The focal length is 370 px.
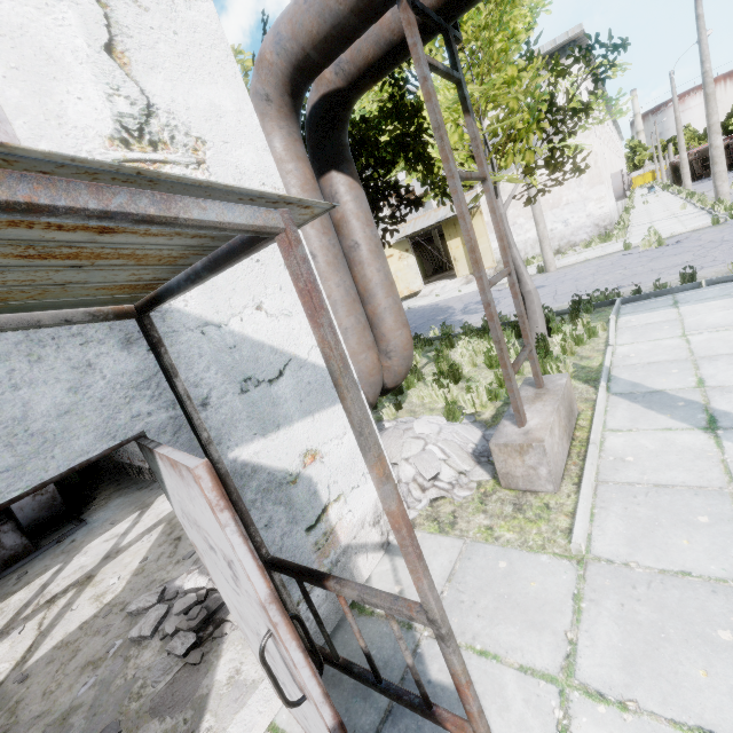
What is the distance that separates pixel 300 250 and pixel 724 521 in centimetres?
376

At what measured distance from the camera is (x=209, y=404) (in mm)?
2607

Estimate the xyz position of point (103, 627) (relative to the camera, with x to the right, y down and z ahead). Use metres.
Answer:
(-2.96, 2.94, 4.13)

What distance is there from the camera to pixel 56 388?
1977mm

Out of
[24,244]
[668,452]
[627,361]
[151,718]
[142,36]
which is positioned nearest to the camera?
[24,244]

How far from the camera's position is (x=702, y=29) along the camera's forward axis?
604 inches

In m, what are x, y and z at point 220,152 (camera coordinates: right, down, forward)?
(-1.18, -1.72, 2.96)

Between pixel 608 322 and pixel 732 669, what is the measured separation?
23.7ft

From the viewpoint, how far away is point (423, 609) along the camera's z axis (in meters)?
1.82

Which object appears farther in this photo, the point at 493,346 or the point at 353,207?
the point at 493,346

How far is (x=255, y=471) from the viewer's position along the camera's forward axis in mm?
2822

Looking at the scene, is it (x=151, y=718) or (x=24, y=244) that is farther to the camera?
(x=151, y=718)

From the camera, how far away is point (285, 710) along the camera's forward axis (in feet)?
8.80

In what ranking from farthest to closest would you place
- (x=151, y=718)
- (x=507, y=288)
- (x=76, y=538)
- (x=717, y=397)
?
1. (x=507, y=288)
2. (x=76, y=538)
3. (x=717, y=397)
4. (x=151, y=718)

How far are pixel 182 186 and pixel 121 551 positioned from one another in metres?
6.66

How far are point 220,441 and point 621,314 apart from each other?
8844 mm

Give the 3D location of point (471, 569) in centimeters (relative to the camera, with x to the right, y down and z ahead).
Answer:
(93, 181, 326)

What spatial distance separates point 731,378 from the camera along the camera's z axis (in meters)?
4.54

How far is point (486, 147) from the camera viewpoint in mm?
6984

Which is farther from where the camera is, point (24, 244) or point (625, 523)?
point (625, 523)

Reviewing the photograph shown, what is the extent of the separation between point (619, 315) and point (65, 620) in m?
10.8

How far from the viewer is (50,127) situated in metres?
2.11

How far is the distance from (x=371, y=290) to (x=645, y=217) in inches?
1095
